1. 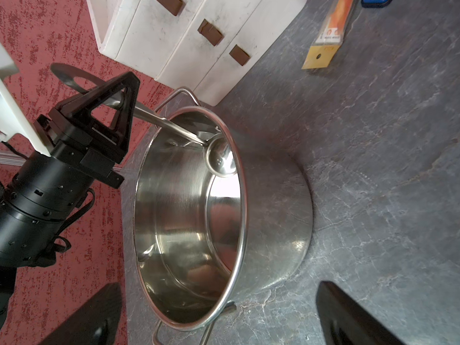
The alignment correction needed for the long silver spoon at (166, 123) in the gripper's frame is 3 inches to the left and 1 inch up.
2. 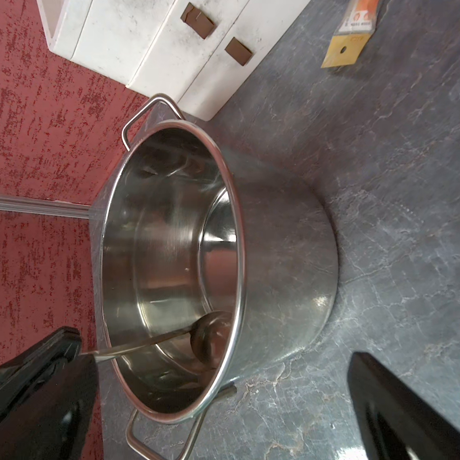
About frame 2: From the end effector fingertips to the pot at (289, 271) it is 5 inches.
